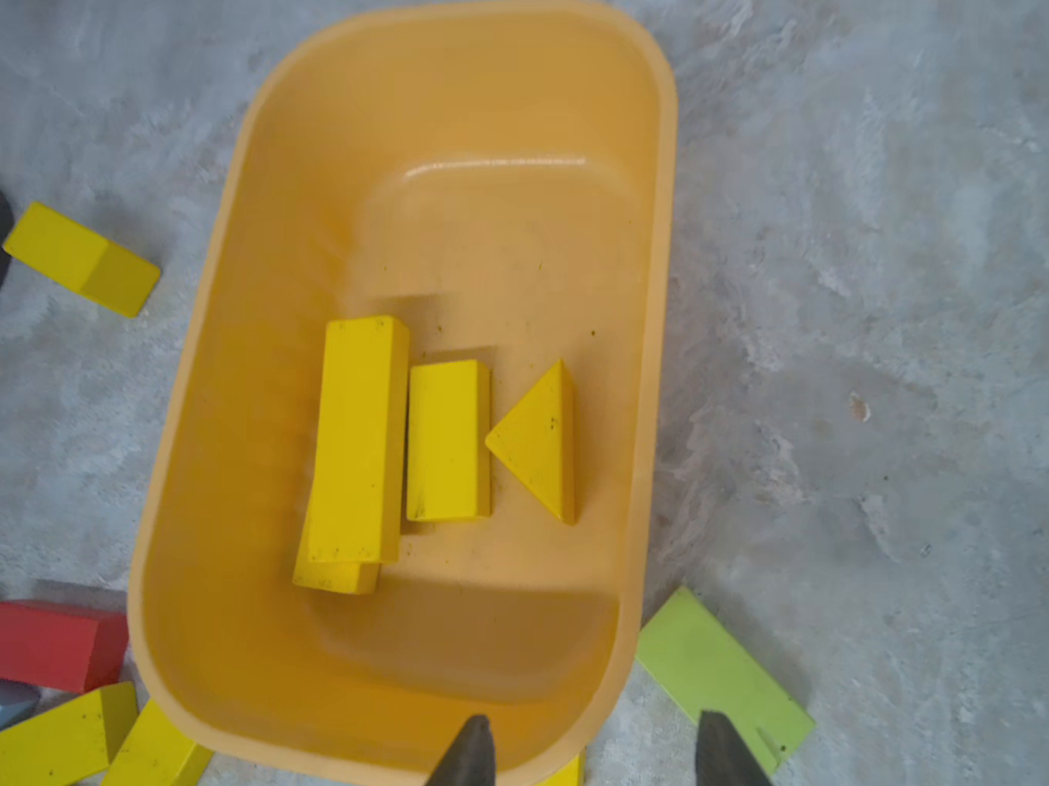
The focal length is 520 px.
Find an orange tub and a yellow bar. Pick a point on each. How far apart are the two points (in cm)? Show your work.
Orange tub: pixel (449, 185), depth ~ 25.0 cm
Yellow bar: pixel (449, 387), depth ~ 21.3 cm
Offset across the image ~ 9.5 cm
Depth offset = 25.0 - 21.3 = 3.7 cm
Straight-line distance = sqrt(offset across the image**2 + depth offset**2) = sqrt(9.5**2 + 3.7**2) = 10.2 cm
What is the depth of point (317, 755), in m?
0.15
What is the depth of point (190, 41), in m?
0.31
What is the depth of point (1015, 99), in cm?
21.8
